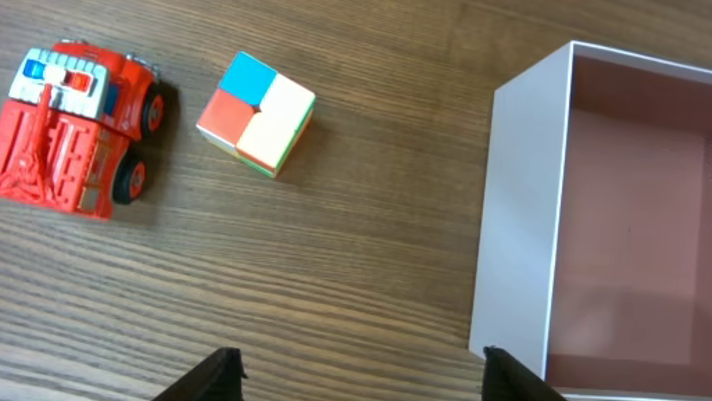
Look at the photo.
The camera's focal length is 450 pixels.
Question: Find which of point [668, 382] and point [680, 189] lies farther from the camera.
Answer: point [680, 189]

Question: What's the depth of point [278, 4] in this frame (m)?
Answer: 0.310

Question: How far does point [532, 267] lie from the point of view of this shot (m)?
Answer: 0.250

Question: Does point [31, 336] lie farther from the camera than point [593, 214]? Return a boolean.
Answer: False

Question: For the log: distance between point [278, 4] and point [405, 328] (m)?
Answer: 0.238

Question: In this picture, how far from the camera is point [405, 328] (m)?
Answer: 0.308

Question: Quick check: how far is point [532, 267] from point [668, 382] (m)?
Answer: 0.130

